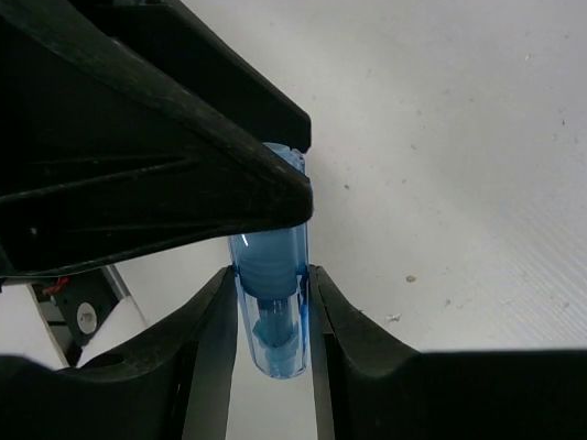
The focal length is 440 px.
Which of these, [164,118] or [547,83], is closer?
[164,118]

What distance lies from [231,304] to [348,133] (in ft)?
0.613

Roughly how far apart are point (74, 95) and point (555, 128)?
0.223 m

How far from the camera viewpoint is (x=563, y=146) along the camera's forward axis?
8.66 inches

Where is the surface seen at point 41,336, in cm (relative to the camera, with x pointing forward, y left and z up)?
(46.5, 27.4, -12.6)

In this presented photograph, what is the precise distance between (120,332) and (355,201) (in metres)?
0.254

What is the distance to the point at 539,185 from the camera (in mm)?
226

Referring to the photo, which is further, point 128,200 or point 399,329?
point 399,329

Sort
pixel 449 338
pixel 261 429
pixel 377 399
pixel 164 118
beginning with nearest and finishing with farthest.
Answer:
pixel 377 399 < pixel 164 118 < pixel 449 338 < pixel 261 429

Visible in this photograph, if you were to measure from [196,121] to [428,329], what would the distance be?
202 mm

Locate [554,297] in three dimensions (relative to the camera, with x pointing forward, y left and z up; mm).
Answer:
(221, -133, -40)

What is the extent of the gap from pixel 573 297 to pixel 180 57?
8.39 inches

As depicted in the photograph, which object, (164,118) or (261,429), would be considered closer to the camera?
(164,118)

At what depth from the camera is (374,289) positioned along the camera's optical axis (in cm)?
27.2

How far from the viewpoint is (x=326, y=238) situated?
29.1 centimetres

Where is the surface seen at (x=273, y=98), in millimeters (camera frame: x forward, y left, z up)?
(150, 7, 42)

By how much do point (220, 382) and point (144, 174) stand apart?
54mm

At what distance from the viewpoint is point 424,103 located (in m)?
0.258

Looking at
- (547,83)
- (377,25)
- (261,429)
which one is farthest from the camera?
(261,429)

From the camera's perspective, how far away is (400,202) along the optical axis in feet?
0.868

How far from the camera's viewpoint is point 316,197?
29.5 centimetres

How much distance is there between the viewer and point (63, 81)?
95mm

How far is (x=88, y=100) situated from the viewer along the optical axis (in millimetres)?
98
